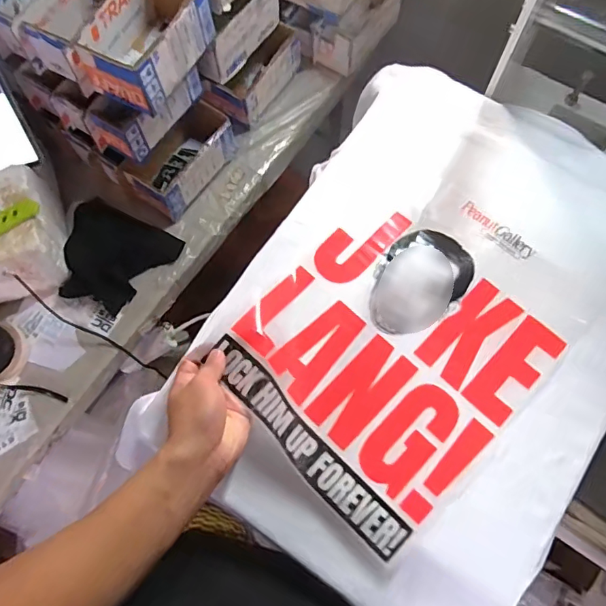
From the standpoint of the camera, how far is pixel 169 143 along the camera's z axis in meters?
0.750

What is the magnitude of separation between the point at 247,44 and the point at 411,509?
666 millimetres

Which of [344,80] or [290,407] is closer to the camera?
[290,407]

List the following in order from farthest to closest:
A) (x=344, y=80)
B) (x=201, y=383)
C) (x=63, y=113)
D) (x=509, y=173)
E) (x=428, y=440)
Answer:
(x=344, y=80) > (x=63, y=113) > (x=509, y=173) > (x=428, y=440) > (x=201, y=383)

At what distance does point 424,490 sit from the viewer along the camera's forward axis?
1.575 ft

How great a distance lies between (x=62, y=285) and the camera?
68.0 cm

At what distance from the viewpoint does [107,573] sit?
366 mm

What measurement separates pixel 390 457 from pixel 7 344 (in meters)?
0.523

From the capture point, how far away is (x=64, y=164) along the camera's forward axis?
0.743m

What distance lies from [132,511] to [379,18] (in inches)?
31.22

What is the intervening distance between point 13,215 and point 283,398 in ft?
1.356

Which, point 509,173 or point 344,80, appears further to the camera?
point 344,80

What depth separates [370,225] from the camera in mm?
578

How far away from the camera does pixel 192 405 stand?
43.1 cm

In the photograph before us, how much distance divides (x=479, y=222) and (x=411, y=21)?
480 mm

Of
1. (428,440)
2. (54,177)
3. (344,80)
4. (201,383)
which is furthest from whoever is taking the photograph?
(344,80)

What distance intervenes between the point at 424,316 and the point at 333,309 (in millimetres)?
100

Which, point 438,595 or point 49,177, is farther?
point 49,177

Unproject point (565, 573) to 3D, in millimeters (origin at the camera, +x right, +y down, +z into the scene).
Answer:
(478, 492, 894)

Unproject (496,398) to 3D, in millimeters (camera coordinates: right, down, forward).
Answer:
(201, 99, 509)

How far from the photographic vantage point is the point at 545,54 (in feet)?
2.530

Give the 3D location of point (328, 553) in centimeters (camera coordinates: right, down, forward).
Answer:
(2.4, 24.5, 47.1)

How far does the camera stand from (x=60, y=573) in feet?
1.154
